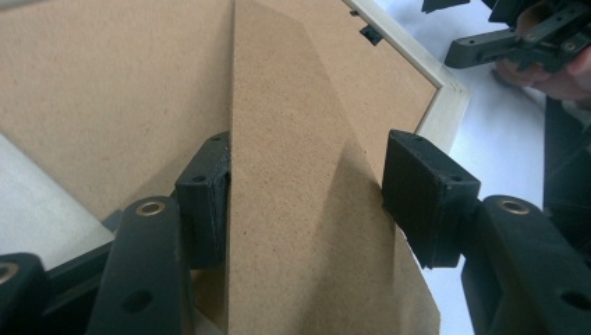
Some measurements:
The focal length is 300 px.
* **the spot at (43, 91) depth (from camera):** 95 millimeters.
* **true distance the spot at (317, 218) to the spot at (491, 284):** 44 millimeters.
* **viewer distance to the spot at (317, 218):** 88 millimeters.
